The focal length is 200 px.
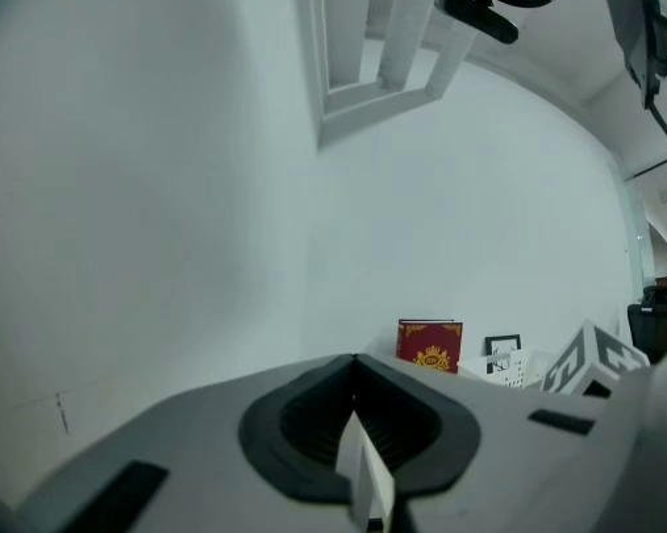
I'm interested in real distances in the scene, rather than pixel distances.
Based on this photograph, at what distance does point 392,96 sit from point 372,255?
70.7 cm

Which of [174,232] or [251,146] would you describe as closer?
[174,232]

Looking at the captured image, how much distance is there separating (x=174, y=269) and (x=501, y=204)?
94.0 cm

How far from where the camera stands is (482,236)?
593 millimetres

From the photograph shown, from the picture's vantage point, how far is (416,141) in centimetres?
63.5

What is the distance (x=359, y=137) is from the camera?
0.643 meters

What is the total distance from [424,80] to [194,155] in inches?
43.35

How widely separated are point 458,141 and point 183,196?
919 mm

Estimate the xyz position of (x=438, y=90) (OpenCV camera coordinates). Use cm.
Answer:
(44.9, -77.8, 61.7)

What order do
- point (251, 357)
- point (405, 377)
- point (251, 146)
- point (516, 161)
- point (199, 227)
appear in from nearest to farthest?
point (405, 377), point (199, 227), point (251, 146), point (251, 357), point (516, 161)

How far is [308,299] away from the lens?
23.46 inches

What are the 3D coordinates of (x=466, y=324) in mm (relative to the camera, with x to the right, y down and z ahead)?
(440, 199, 569)

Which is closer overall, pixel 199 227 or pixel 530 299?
pixel 199 227

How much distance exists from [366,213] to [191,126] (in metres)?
0.544

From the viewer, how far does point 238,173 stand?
20.6cm

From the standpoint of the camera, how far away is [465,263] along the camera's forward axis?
0.588 meters

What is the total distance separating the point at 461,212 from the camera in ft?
1.981

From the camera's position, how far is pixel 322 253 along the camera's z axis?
608mm

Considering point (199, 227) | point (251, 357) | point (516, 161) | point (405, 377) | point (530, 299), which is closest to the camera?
point (405, 377)

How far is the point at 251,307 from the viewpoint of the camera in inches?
10.60

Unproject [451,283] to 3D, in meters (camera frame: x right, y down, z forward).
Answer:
(0.386, 0.059, 0.584)

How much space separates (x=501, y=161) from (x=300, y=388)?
3.423 ft

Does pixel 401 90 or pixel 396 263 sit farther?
pixel 401 90
